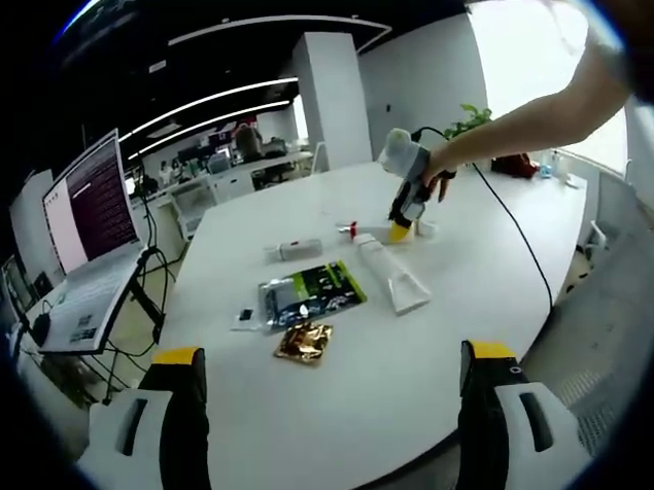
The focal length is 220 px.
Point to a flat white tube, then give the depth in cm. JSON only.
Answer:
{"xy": [391, 271], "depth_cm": 33.2}

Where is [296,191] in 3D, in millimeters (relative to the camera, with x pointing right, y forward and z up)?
(-136, 936, 233)

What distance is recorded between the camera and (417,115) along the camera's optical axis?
250.7 centimetres

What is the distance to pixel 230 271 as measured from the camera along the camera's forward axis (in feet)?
1.467

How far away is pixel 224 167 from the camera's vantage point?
3639mm

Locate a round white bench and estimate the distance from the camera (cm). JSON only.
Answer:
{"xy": [492, 276], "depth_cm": 28.5}

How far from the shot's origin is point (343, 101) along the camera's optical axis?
2.524 m

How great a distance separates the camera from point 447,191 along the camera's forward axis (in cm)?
64.8

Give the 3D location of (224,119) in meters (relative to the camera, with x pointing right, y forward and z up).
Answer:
(-2.679, 4.518, 3.221)

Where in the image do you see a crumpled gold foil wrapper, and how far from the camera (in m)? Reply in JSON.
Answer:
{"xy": [304, 341], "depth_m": 0.263}

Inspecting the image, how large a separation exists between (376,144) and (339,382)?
391.7cm

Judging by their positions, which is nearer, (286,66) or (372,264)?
(372,264)

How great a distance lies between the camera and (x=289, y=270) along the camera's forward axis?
0.416m

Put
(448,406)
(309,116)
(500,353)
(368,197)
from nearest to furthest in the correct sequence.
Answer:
1. (500,353)
2. (448,406)
3. (368,197)
4. (309,116)

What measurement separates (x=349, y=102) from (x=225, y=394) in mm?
3223

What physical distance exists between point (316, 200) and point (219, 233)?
0.358m

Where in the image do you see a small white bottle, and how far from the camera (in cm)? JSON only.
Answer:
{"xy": [295, 248], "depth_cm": 43.7}

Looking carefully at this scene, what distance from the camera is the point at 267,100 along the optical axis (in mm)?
4754

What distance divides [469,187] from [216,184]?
7.377ft

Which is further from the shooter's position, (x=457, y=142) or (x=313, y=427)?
(x=457, y=142)

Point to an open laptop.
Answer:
(85, 230)

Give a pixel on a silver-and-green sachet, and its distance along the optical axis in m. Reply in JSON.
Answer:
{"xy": [309, 293], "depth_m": 0.342}

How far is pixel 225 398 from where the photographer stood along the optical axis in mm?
195
